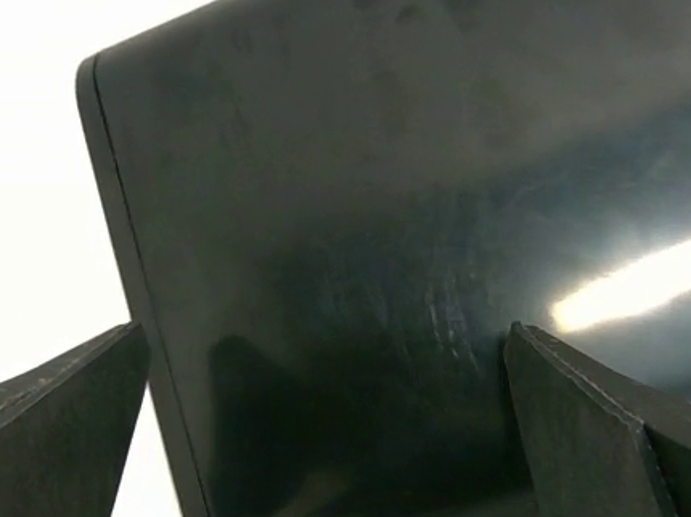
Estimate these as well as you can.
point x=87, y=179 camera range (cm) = 41
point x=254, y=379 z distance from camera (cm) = 17
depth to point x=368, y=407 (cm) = 17
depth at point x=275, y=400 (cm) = 17
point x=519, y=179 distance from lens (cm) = 17
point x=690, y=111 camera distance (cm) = 16
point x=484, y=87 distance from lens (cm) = 17
